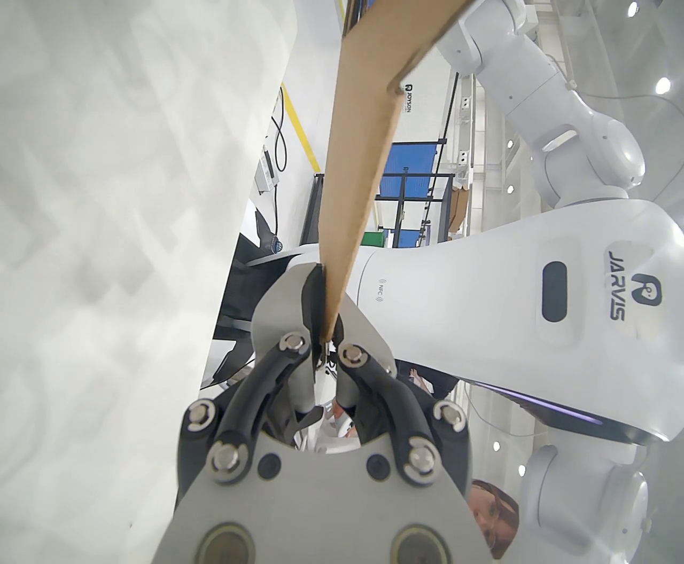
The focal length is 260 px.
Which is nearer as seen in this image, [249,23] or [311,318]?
[311,318]

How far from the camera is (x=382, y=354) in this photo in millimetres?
95

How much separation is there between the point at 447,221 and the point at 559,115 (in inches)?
63.05

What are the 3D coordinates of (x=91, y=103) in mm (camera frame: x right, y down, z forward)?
(-171, -133, 168)

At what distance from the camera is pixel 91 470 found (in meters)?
0.19

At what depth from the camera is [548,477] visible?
0.30 meters

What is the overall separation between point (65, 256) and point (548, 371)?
1.493 feet

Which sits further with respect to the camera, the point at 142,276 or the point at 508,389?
the point at 508,389

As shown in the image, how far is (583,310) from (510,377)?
11.1 cm

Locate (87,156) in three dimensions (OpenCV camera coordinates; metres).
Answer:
(-0.174, -0.095, 0.173)

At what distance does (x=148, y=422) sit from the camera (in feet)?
0.81

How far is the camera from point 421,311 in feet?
1.28

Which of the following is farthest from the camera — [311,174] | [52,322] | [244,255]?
[311,174]

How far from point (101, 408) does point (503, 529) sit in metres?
0.87

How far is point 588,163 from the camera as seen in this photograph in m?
0.34

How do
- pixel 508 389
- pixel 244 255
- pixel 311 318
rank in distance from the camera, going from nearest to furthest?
1. pixel 311 318
2. pixel 508 389
3. pixel 244 255

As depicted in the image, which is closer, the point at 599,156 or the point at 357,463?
the point at 357,463

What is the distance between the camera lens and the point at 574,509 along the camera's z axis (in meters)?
0.26

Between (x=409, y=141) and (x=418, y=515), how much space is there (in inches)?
160.51

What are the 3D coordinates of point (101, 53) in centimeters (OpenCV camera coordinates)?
(-16.7, -17.2, 16.6)

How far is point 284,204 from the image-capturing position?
5.731ft

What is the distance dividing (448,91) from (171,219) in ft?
12.37

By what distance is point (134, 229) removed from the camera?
21.7 centimetres
